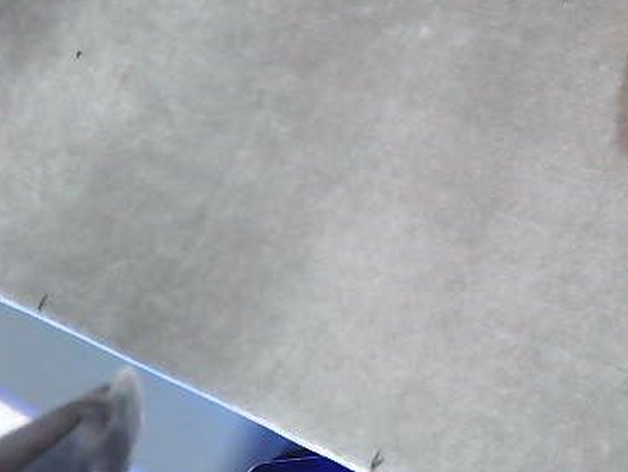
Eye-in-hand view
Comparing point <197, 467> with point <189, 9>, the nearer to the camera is point <189, 9>.
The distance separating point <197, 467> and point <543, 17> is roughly 101.2 centimetres.
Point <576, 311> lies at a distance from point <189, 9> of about 29.6 centimetres.
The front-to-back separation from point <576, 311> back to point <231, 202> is 9.3 centimetres.
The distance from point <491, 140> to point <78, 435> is 29.7 centimetres.
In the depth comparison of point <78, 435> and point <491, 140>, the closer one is point <78, 435>.
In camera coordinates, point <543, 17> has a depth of 38.1 centimetres.
